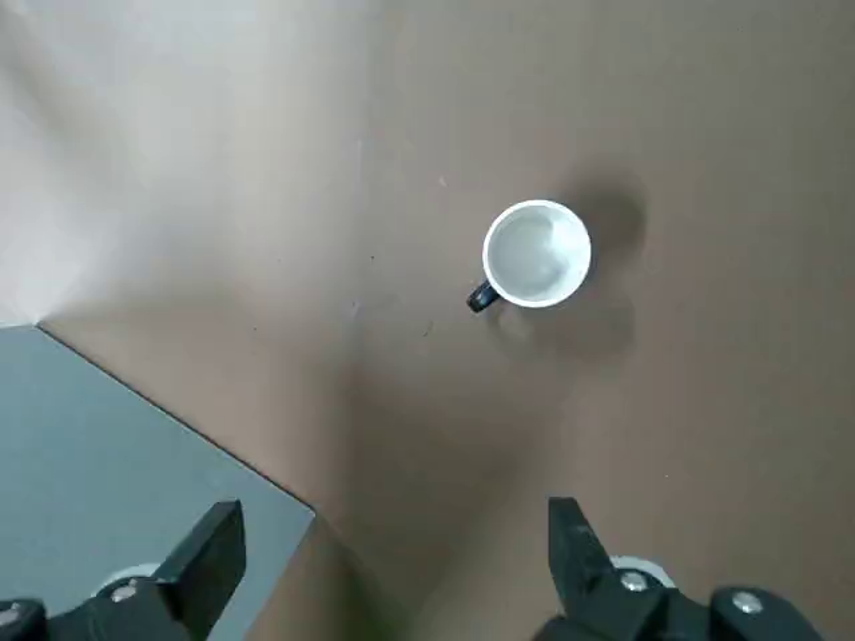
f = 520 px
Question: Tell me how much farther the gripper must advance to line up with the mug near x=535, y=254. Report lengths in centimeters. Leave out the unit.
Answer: 39.8

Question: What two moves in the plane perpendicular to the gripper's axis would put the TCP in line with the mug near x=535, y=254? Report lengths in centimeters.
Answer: right by 11.8, up by 8.1

